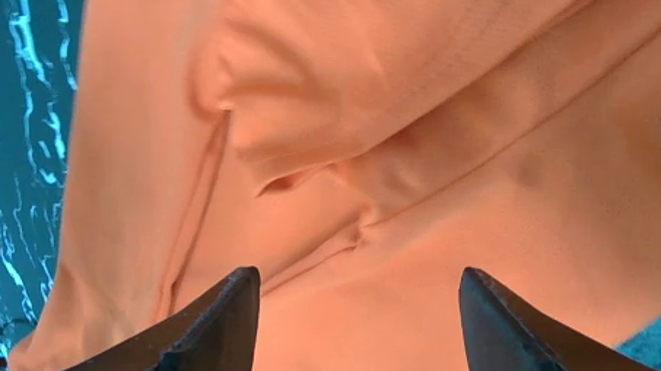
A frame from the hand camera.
Check whether the orange cloth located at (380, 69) sits less than 3 centimetres away from the jaw tips. Answer yes or no.
=> No.
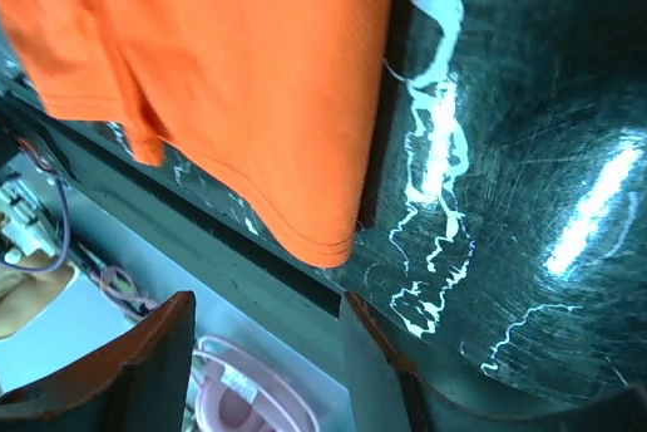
Check whether the white label located at (232, 378) sits less than 89 centimetres away from the jaw tips. Answer yes or no.
=> Yes.
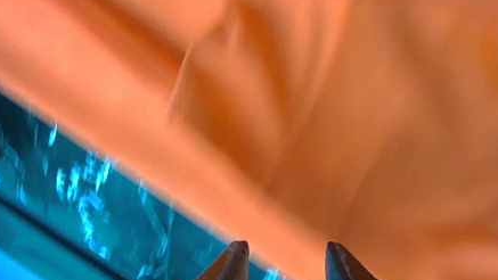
Check whether the orange cloth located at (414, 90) sits less than 10 centimetres away from the jaw tips. Answer yes or no.
=> Yes.
